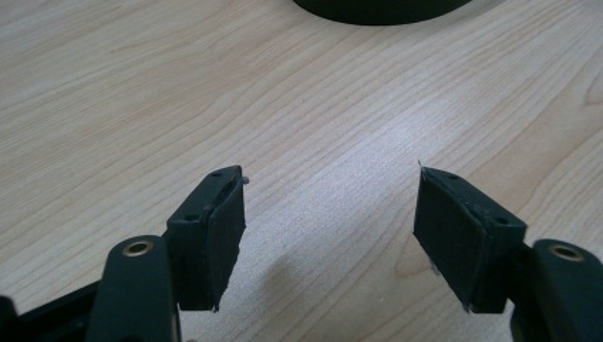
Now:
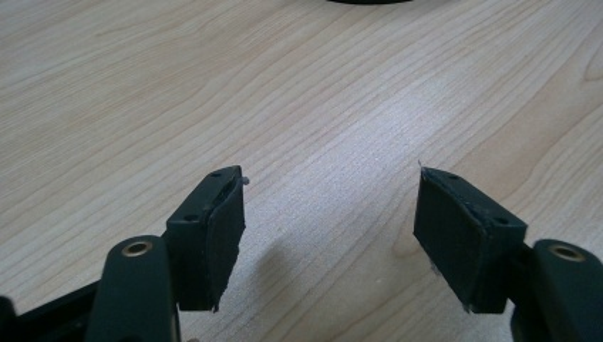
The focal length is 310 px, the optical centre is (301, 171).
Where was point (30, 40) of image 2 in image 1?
[48, 55]
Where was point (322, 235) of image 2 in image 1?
[326, 253]
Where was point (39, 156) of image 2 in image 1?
[53, 168]
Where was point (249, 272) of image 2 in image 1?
[254, 288]
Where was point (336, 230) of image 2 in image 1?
[340, 248]
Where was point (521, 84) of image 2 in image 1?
[523, 107]
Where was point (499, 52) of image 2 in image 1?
[502, 74]
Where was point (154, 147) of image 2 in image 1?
[164, 162]
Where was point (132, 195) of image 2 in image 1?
[142, 209]
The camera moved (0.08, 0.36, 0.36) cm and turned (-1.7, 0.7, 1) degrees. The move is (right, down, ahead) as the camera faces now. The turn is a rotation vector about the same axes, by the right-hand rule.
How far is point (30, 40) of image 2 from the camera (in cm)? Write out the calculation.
Match in image 1: (48, 55)
Lens distortion: small
Without the rotation = (48, 55) rotated by (1.7, -0.7, -1) degrees = (37, 48)
Disparity in y = 48 − 40 = 8 px, too small to triangulate
Depth ≈ 20.8 cm
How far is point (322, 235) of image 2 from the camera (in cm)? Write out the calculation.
Match in image 1: (326, 253)
Lens distortion: small
Without the rotation = (326, 253) rotated by (1.7, -0.7, -1) degrees = (323, 243)
Disparity in y = 243 − 235 = 8 px, too small to triangulate
Depth ≈ 12.0 cm
